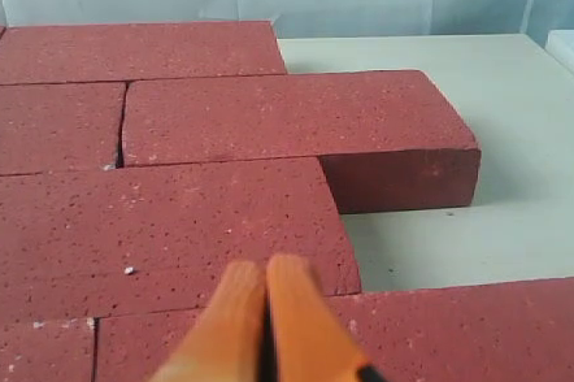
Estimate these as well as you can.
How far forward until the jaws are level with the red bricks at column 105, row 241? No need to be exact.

19 cm.

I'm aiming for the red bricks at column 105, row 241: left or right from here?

Left.

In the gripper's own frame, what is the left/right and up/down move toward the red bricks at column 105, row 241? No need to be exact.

8 cm left, 10 cm down.

